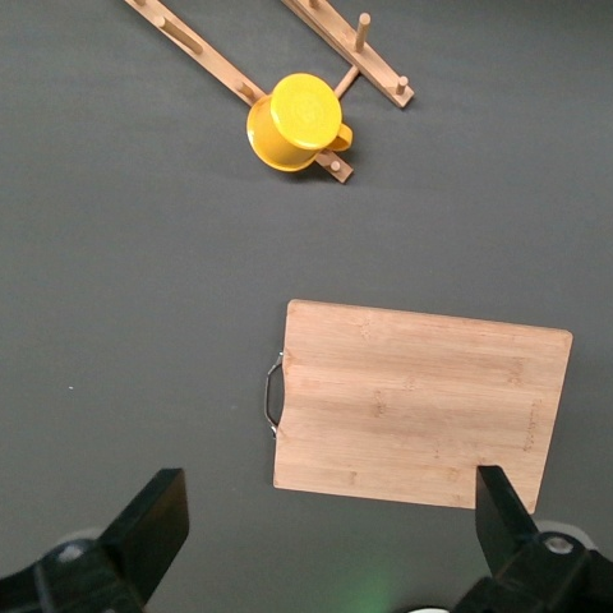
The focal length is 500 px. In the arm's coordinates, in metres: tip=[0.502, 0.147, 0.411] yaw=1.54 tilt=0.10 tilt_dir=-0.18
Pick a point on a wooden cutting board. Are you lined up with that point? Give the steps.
Wooden cutting board: pixel (416, 408)
Where the gripper would land: (360, 298)
Offset right in the image ≈ 0.064 m
Offset up in the image ≈ -0.132 m
Image right, in the arm's axes = (cos(yaw), sin(yaw)) = (cos(1.54), sin(1.54)) = (0.031, 1.000)
Image up, in the arm's axes = (-sin(yaw), cos(yaw)) = (-1.000, 0.031)
Move = offset right × image right + offset up × image up = 0.064 × (0.031, 1.000) + (-0.132) × (-1.000, 0.031) = (0.134, 0.060) m
Target = tip + move = (0.502, 0.147) + (0.134, 0.060) = (0.636, 0.207) m
Distance to move = √(0.134² + 0.060²) = 0.147 m
Lined up (within 0.02 m)? 0.147 ≥ 0.02, so no
